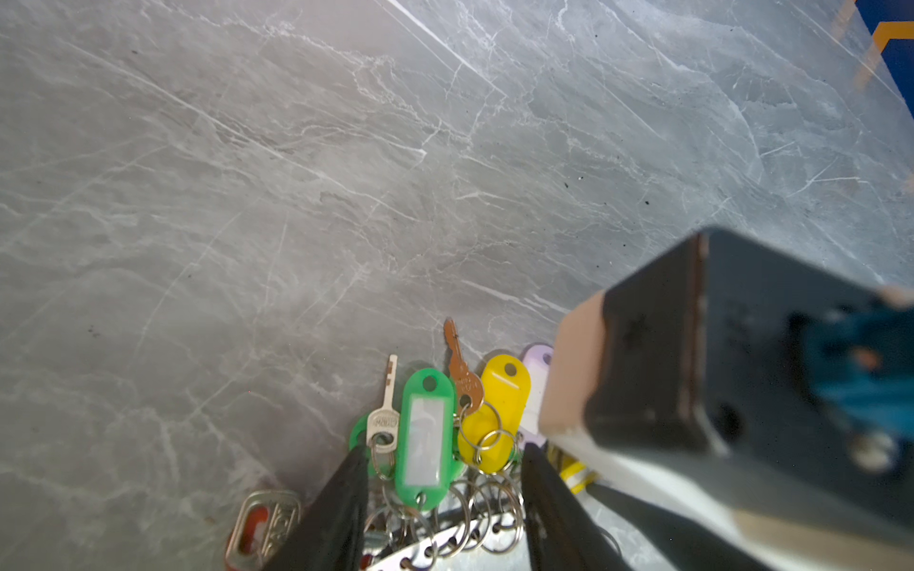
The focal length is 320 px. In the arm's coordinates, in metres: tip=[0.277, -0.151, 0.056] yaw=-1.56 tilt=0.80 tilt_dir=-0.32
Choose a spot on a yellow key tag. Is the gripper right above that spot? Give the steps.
Yellow key tag: at (506, 377)
Going straight down, the gripper lands at: (414, 442)
Gap right in the image ≈ 0.043 m
Gap up in the image ≈ 0.023 m
Image right, in the arm's axes = (cos(yaw), sin(yaw)) = (cos(-1.56), sin(-1.56)) = (0.011, -1.000)
Image up, in the arm's axes = (-sin(yaw), cos(yaw)) = (1.000, 0.011)
Move = gap right × image right + gap up × image up = 0.043 × (0.011, -1.000) + 0.023 × (1.000, 0.011) = (0.023, -0.043) m
Goal = tip + move = (0.277, -0.151) + (0.023, -0.043) = (0.300, -0.194) m
Distance to move = √(0.023² + (-0.043)²) = 0.049 m
Lined up (within 0.02 m)? 0.049 ≥ 0.02, so no
